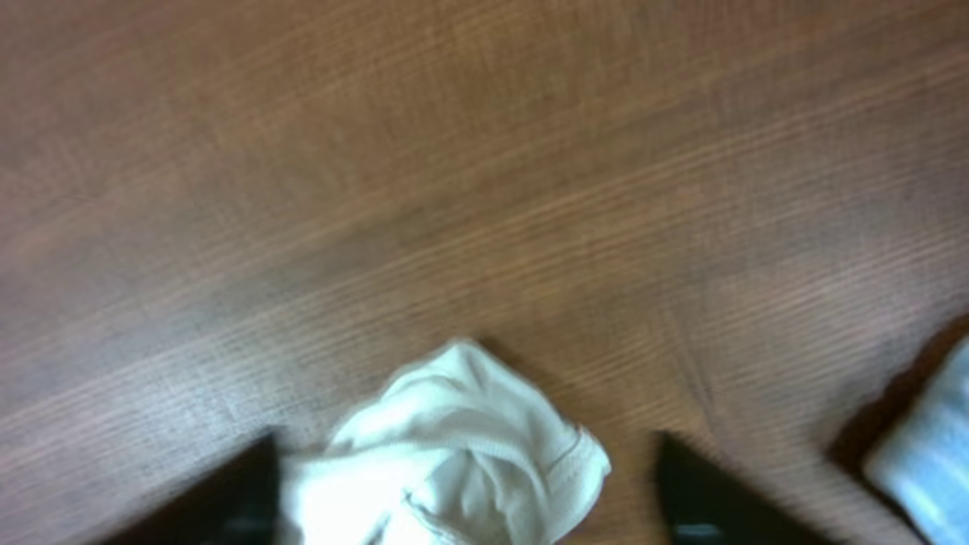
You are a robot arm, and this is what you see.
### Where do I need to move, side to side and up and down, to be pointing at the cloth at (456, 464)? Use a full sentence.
The alignment correction needed for the cloth at (456, 464) in the gripper's frame is 0.7 cm to the left and 4.4 cm down.

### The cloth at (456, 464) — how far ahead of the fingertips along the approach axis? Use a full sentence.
The cloth at (456, 464) lies ahead of the gripper tips, along the gripper axis, by 3.9 cm.

